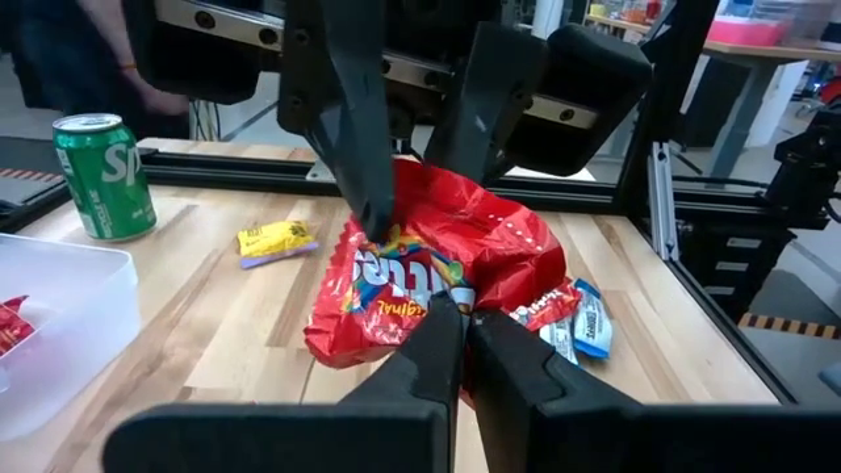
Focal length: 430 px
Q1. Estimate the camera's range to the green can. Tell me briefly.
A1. Approximately 410 millimeters.

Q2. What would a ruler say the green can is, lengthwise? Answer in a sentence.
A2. It's about 126 millimeters long.

